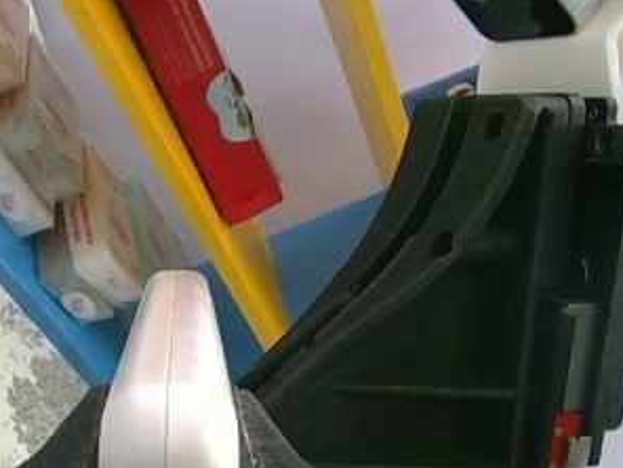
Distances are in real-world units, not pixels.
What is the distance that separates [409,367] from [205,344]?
0.109 meters

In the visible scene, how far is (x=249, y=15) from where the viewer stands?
88.4 cm

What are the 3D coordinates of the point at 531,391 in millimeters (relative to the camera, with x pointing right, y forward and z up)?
(56, 222, -41)

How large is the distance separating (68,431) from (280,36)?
79.7cm

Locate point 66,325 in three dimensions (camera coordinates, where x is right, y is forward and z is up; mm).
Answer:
(-174, 567, -65)

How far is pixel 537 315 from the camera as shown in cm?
22.0

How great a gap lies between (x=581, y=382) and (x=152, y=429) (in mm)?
156

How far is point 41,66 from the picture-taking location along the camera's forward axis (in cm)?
55.6

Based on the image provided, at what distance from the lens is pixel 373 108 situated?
543mm

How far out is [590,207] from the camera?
0.224 metres

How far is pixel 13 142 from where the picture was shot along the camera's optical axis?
49.9 centimetres

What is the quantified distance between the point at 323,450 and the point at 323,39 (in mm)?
699

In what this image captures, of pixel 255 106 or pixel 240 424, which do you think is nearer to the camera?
pixel 240 424

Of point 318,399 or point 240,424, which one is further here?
point 318,399

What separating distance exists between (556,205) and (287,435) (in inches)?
3.50

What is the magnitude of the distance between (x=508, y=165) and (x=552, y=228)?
20 mm

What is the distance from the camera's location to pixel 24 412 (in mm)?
480

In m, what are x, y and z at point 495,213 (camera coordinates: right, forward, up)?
(0.046, 0.220, 0.005)

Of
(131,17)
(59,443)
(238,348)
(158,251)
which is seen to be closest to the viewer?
(59,443)

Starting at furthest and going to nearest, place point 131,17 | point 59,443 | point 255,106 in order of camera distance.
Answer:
point 255,106, point 131,17, point 59,443

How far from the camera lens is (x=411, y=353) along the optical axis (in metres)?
0.222

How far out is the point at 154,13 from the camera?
1.609 ft
